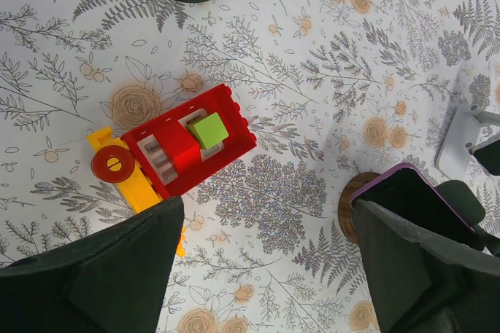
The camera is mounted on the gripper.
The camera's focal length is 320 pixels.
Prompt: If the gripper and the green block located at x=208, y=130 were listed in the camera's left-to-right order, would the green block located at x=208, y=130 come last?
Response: no

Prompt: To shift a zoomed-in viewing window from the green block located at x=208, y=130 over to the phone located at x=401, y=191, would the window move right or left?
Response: right

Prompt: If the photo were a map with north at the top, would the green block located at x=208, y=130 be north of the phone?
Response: yes

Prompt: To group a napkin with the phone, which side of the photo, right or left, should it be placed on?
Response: right

